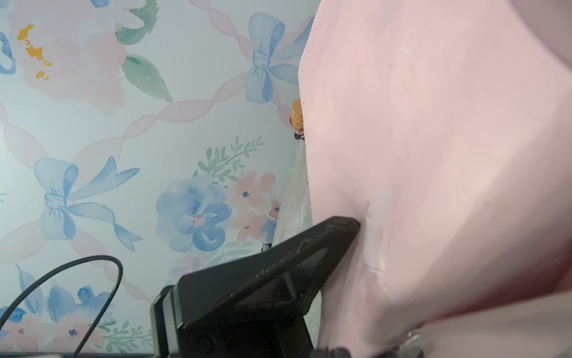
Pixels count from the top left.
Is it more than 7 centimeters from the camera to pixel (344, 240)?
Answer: yes
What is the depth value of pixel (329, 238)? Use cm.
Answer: 13.4
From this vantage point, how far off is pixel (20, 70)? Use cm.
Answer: 58.7
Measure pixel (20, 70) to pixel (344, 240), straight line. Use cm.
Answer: 63.6
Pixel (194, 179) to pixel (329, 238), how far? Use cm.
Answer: 58.3
